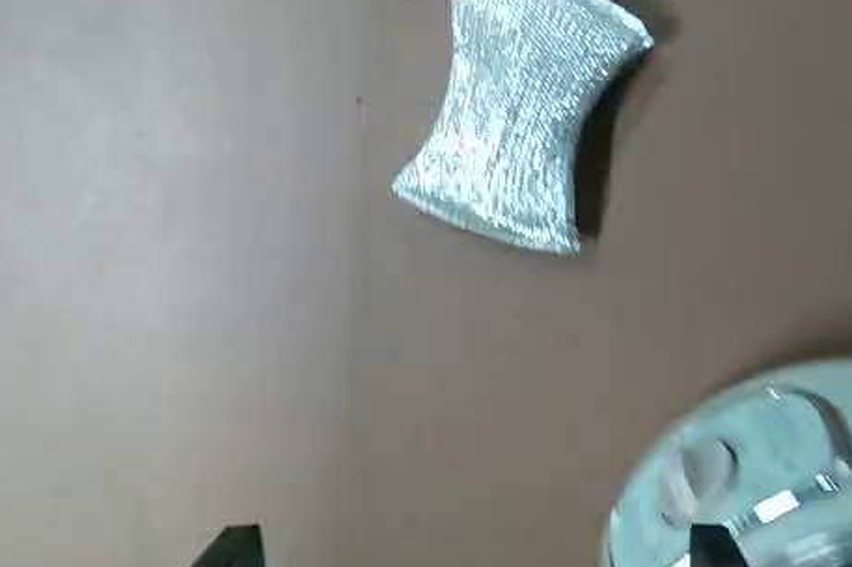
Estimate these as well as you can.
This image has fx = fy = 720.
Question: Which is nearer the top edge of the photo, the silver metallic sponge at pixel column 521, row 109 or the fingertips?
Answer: the silver metallic sponge at pixel column 521, row 109

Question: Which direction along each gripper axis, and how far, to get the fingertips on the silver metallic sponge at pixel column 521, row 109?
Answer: right by 0.3 in; up by 4.4 in; forward by 7.5 in

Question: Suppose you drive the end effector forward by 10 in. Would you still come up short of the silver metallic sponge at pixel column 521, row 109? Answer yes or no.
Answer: no

